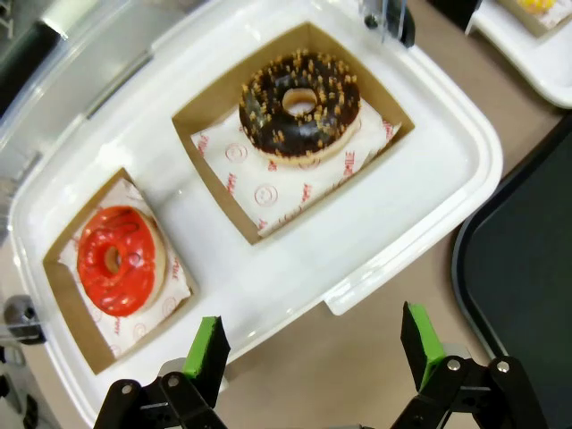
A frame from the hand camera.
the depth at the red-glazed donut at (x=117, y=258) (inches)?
9.9 inches.
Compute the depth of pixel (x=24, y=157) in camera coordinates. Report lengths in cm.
26.9 centimeters.
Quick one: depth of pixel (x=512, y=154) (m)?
0.221 meters.
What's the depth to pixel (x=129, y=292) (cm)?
23.4 centimeters.
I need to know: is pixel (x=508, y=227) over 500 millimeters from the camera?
Nope.
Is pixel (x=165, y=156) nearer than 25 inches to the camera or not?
Yep.
